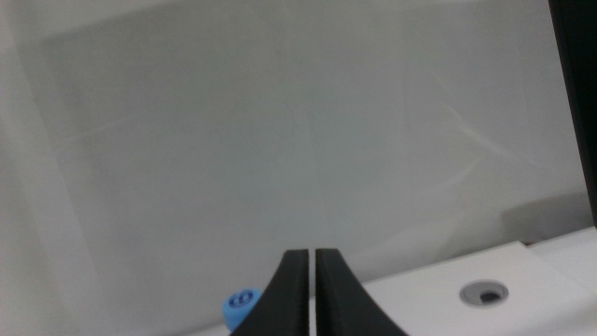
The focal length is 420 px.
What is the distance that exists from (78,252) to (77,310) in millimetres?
87

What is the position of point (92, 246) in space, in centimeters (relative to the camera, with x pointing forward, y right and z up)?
(57.8, -27.3, -10.5)

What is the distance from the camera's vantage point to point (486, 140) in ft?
2.025

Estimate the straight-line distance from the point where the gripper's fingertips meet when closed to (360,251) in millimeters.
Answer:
523

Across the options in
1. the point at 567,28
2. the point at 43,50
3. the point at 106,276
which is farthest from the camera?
the point at 106,276

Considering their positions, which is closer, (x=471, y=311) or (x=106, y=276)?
(x=471, y=311)

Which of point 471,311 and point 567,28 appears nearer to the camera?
point 567,28

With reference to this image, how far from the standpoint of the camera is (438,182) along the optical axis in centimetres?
62.1

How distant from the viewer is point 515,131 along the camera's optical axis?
2.035 ft

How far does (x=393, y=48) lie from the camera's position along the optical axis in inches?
22.22

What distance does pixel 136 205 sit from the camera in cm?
57.2

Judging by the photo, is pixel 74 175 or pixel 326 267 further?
pixel 74 175

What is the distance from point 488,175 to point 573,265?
0.528 feet

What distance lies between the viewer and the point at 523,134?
0.623m

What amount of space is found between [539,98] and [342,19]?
314mm

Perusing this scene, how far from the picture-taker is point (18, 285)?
58.3cm

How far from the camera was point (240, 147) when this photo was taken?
0.569 m

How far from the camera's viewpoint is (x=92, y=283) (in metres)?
0.589

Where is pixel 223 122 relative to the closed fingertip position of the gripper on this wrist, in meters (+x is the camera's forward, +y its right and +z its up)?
(0.441, -0.099, 0.095)

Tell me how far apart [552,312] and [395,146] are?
27.2 centimetres

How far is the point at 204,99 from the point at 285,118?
0.358ft

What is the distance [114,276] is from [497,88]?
601 mm

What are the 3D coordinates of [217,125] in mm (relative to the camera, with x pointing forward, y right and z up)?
(560, -99, 59)

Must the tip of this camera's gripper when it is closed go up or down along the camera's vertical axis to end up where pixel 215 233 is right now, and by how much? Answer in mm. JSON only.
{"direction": "down", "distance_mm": 57}

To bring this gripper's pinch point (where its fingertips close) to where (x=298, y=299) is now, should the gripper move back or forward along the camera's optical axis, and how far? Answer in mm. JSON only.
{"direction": "back", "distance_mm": 30}

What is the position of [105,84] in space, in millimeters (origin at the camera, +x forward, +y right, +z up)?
(533, -235, 108)

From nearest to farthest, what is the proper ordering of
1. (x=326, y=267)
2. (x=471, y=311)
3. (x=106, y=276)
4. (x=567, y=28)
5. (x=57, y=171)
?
(x=326, y=267)
(x=567, y=28)
(x=471, y=311)
(x=57, y=171)
(x=106, y=276)
